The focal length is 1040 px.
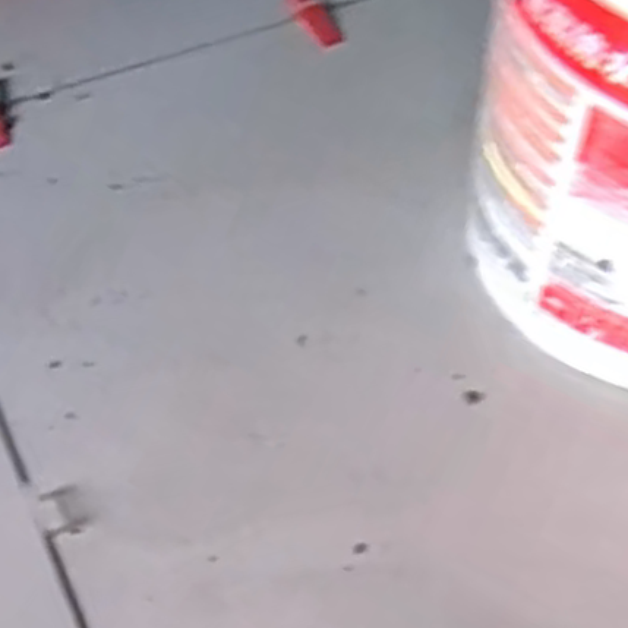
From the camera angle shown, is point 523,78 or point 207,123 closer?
point 523,78

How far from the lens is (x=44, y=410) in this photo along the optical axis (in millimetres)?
649

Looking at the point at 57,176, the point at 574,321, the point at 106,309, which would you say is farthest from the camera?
the point at 57,176

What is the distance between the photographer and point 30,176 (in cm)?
78.6

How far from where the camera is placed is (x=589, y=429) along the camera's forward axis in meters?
0.649

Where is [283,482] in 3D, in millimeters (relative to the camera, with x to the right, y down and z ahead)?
(-19, 102, 624)

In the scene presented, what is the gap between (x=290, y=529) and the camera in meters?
0.603

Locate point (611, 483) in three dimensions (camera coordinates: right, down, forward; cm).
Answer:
(18.1, 10.3, 62.9)

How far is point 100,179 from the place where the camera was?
78.9cm

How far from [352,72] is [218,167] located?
14.8cm

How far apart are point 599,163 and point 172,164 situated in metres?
0.366

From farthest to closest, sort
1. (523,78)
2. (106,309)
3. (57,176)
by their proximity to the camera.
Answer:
1. (57,176)
2. (106,309)
3. (523,78)

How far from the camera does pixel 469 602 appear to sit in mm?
579

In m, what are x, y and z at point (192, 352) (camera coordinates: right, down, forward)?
(-0.081, 0.026, 0.694)

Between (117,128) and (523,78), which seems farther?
(117,128)

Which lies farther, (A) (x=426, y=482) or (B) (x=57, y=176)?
(B) (x=57, y=176)

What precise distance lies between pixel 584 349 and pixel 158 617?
0.304 meters

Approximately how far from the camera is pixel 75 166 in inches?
31.27

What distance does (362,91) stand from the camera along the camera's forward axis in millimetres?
854

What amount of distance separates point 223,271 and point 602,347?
0.874 ft

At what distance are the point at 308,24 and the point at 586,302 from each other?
407 mm

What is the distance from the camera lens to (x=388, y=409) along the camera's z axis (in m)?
0.658

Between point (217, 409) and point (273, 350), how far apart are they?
0.187 ft
